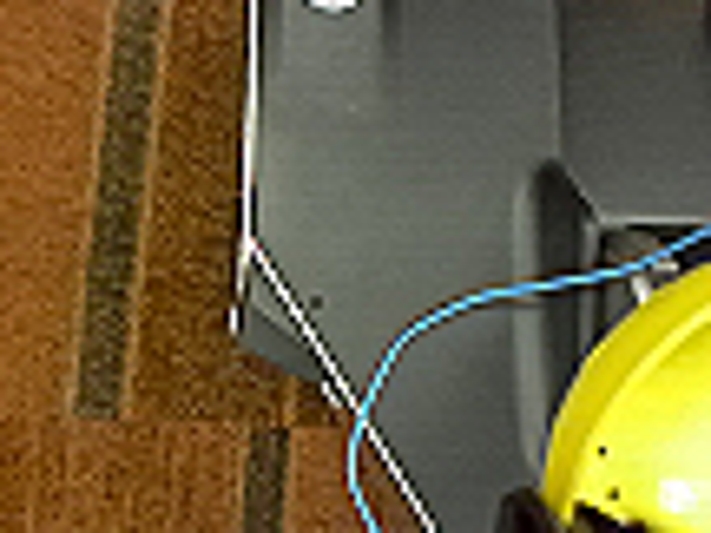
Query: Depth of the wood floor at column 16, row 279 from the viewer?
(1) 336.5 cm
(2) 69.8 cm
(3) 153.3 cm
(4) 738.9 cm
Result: (2) 69.8 cm
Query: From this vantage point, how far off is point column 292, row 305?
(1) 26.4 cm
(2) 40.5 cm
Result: (2) 40.5 cm
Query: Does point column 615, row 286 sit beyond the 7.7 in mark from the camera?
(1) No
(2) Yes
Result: (2) Yes
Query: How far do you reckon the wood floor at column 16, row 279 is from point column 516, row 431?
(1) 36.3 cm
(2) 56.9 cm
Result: (2) 56.9 cm
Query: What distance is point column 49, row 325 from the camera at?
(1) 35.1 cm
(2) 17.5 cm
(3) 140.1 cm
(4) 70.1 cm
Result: (4) 70.1 cm
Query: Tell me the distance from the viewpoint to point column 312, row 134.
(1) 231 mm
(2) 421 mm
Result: (2) 421 mm
